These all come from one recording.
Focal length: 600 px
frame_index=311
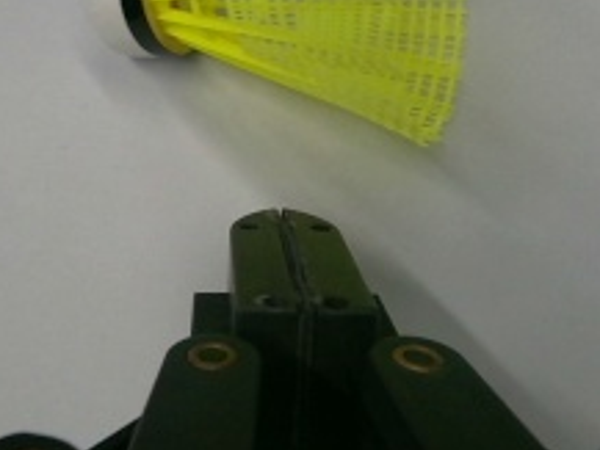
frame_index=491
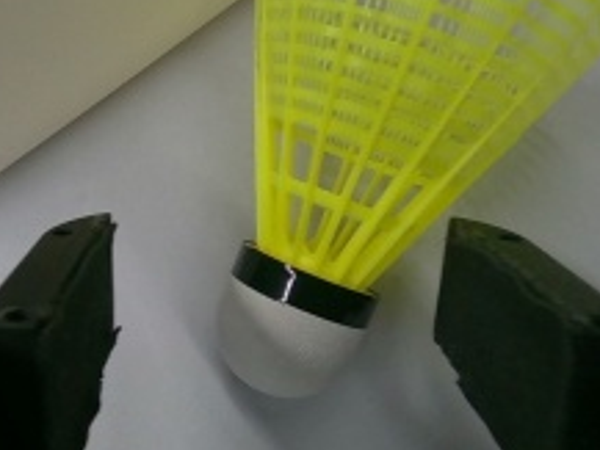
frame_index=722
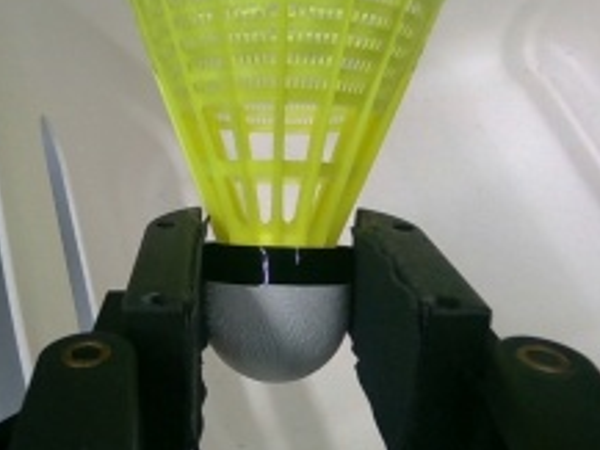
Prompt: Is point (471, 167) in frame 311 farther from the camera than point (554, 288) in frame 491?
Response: Yes

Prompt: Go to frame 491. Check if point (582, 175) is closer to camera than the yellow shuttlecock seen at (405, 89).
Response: No

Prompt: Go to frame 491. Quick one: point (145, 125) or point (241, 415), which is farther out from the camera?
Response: Point (145, 125)

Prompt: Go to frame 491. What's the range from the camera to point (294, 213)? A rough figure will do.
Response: About 10 cm

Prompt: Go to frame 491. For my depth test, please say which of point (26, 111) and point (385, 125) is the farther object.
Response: Point (26, 111)

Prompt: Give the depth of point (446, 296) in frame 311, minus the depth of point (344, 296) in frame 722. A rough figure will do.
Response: 2 cm

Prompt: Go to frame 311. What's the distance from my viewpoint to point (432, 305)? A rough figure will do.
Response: About 12 cm

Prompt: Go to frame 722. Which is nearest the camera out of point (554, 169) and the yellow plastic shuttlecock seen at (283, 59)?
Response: The yellow plastic shuttlecock seen at (283, 59)

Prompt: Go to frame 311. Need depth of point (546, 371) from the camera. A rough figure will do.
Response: About 11 cm

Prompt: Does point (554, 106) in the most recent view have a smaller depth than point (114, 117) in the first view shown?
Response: No

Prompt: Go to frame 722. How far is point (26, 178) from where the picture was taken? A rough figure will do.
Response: About 14 cm

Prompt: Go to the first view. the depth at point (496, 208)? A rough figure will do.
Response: About 12 cm

